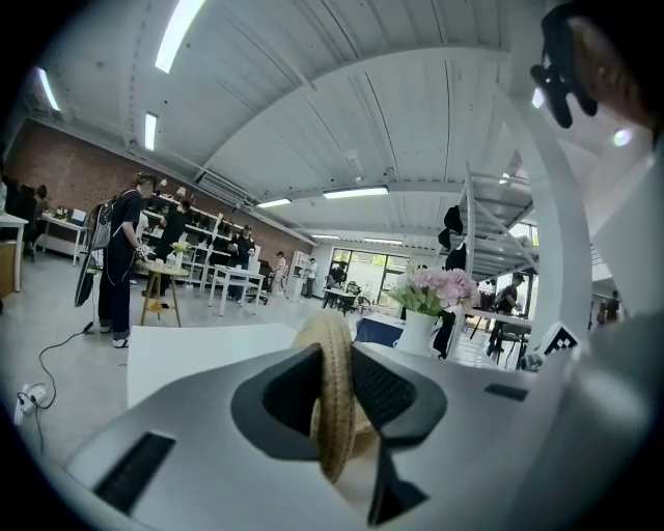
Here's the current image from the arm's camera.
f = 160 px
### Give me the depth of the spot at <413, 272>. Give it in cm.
roughly 32.5 cm

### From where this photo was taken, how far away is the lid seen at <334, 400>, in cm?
roughly 8.9 cm

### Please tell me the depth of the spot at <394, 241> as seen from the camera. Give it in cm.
roughly 429.7 cm

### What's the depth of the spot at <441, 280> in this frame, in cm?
roughly 27.6 cm

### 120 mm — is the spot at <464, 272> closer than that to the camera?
no

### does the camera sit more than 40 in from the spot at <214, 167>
yes

